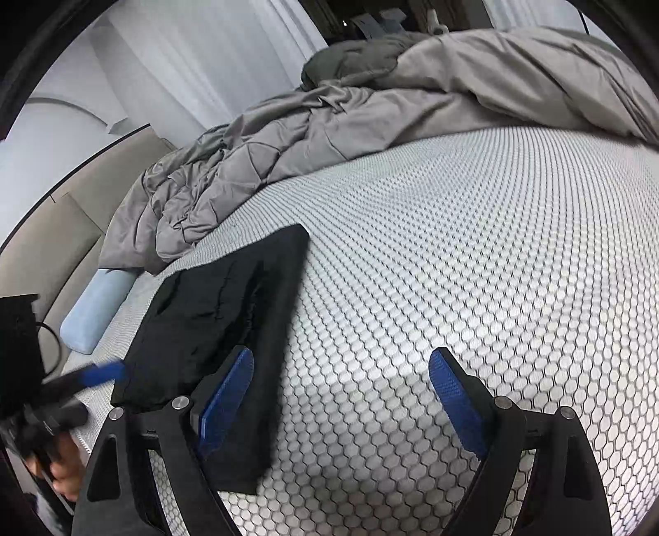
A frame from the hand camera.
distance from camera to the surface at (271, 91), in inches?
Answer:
About 59.3 inches
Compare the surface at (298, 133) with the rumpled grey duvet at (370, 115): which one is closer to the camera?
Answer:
The rumpled grey duvet at (370, 115)
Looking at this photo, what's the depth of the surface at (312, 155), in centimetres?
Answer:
About 50.5 centimetres
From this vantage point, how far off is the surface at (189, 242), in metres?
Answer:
About 0.633 metres
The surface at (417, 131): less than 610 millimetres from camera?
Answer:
Yes
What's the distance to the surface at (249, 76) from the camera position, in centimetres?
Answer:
About 141.6 centimetres
